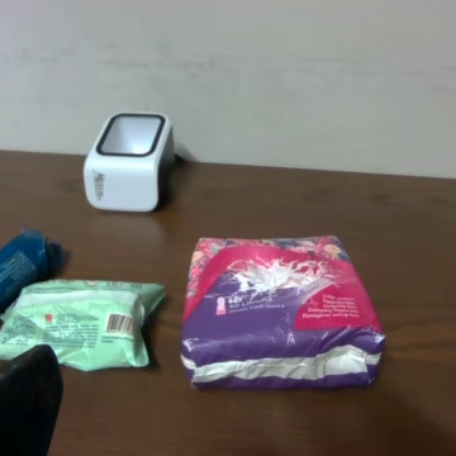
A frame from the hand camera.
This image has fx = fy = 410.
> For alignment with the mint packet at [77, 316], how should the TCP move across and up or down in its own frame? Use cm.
It's 13.3 cm left and 11.3 cm down.
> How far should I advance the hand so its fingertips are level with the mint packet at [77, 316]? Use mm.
173 mm from the fingertips.
